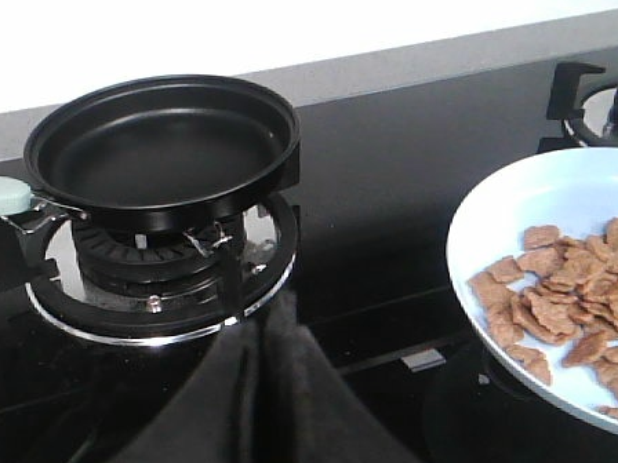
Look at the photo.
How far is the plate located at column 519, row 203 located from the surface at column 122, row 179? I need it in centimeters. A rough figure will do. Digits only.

24

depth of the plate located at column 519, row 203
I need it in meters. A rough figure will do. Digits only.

0.38

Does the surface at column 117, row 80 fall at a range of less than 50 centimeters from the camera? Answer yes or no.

No

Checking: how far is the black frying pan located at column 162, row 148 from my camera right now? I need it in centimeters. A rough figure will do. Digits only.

45

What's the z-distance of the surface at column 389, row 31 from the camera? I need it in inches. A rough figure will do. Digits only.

29

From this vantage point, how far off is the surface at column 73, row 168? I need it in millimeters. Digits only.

420

